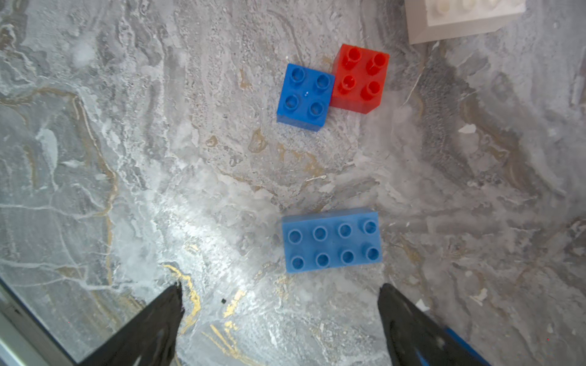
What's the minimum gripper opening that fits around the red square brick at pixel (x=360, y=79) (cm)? ~3.3 centimetres
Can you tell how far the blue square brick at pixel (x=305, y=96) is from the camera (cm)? ~13.2 centimetres
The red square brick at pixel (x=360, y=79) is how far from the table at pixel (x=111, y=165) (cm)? ~18.4 centimetres
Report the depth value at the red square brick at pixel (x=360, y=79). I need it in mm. ~133 millimetres
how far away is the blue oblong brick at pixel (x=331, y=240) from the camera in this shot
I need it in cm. ~13.3 centimetres
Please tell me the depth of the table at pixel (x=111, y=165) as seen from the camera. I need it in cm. ~15.0 centimetres
